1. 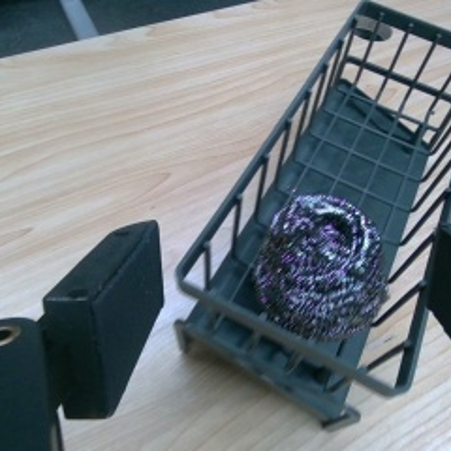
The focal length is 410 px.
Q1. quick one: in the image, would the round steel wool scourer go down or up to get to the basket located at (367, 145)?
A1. Up

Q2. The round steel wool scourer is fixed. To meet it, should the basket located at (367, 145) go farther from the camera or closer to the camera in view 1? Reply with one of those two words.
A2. Closer

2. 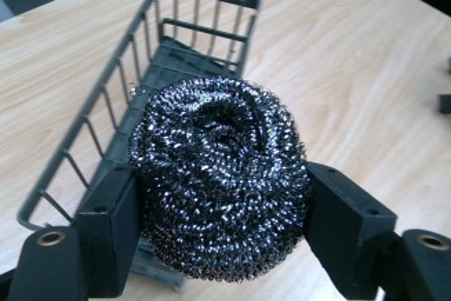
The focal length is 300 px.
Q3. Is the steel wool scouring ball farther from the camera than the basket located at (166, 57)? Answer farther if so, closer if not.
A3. Closer

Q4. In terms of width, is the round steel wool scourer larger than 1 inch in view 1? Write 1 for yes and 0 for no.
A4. 1

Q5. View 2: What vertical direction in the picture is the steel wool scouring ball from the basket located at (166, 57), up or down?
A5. Down

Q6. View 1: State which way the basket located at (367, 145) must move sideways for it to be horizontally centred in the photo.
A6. Left

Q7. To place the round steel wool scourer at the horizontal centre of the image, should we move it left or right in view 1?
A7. Left

